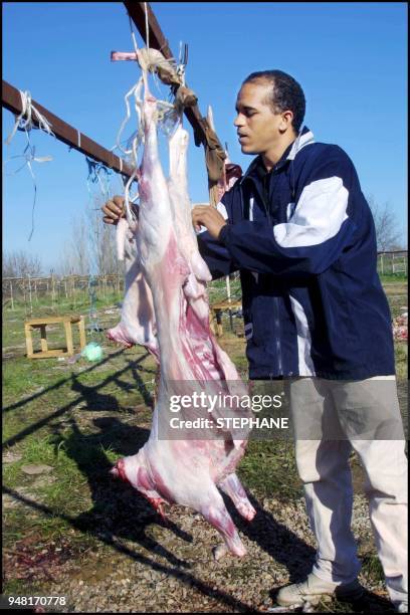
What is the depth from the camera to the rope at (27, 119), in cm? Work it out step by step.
Opposite edges: (20, 90), (53, 136)
Actual size across the line of sight ≈ 22.0 cm
Apparent size = √((53 − 20)² + (136 − 90)²) = 57 px
Focal length ≈ 590 px
Depth = focal length × actual size / apparent size = 590 × 22.0 / 57 = 227.7 cm
